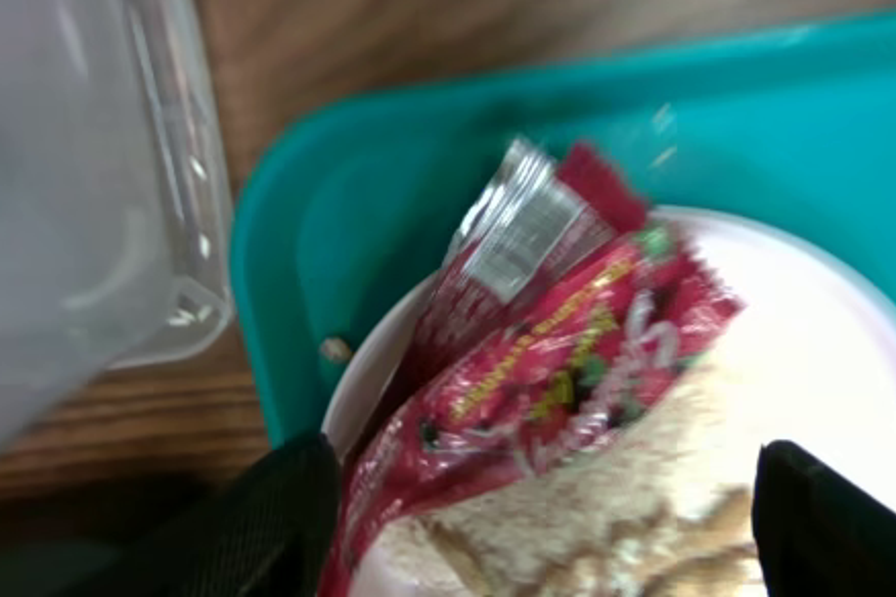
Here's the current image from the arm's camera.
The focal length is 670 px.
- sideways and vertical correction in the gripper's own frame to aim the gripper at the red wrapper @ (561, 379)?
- Right by 0.004 m, down by 0.035 m
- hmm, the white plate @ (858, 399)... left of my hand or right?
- Right
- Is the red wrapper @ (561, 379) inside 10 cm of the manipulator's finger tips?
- Yes
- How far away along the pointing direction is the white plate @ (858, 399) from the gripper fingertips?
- 0.081 m
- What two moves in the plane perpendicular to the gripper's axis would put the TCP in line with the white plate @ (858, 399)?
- Right by 0.091 m, down by 0.057 m
